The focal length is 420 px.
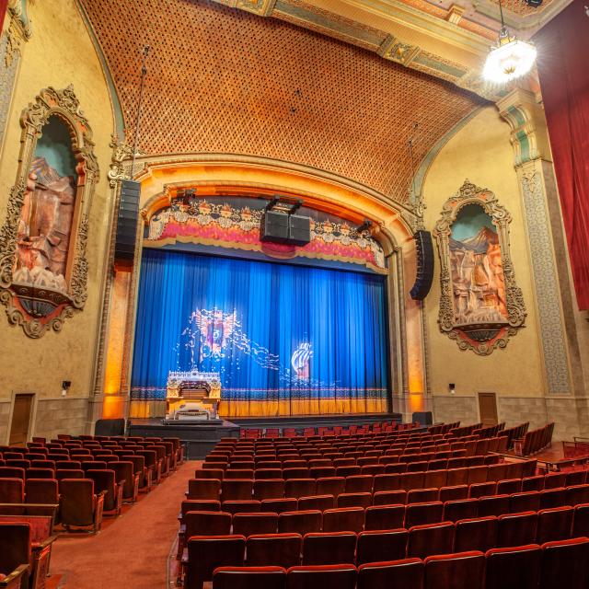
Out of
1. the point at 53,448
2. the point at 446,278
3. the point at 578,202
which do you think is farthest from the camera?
the point at 446,278

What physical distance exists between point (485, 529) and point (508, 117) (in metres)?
13.6

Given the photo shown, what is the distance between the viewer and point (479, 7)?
35.5 ft

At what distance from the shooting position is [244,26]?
1094 cm

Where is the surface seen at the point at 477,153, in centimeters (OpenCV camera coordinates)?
(604, -467, 1385)

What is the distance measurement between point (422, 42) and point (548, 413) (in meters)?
10.5

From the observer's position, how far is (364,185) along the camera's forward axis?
14.7m

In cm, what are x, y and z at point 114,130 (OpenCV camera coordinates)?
(-487, -445, 1134)

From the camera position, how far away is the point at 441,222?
14.2 metres

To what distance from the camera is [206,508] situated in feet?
10.1

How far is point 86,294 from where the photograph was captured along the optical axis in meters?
9.84

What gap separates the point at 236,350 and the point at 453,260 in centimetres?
772

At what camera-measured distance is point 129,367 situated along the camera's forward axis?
1098 centimetres

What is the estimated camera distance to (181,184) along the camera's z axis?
12586 mm

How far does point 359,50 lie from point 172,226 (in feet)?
24.5

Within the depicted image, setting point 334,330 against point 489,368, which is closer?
point 489,368

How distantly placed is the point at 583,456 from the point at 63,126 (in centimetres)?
1218

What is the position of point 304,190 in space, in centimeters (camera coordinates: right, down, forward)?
(33, -352, 1410)

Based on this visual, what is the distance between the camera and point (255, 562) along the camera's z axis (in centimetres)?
228

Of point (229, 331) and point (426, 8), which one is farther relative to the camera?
point (229, 331)

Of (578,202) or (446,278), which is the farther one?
(446,278)

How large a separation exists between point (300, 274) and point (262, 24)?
785 centimetres

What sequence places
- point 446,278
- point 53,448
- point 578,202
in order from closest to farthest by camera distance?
point 53,448
point 578,202
point 446,278
